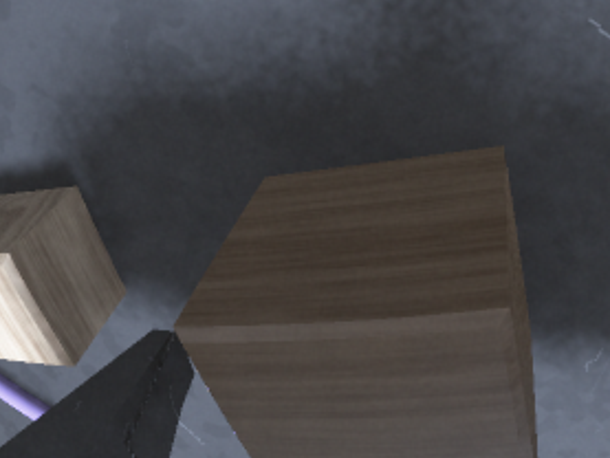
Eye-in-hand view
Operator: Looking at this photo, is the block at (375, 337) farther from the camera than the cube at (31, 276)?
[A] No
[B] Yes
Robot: A
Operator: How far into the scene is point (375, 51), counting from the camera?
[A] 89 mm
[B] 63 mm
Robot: A
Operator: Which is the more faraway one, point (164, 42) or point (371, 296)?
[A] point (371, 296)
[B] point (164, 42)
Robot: B
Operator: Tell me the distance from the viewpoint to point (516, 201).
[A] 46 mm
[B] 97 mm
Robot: B
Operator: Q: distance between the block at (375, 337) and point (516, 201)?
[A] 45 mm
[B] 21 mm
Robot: A
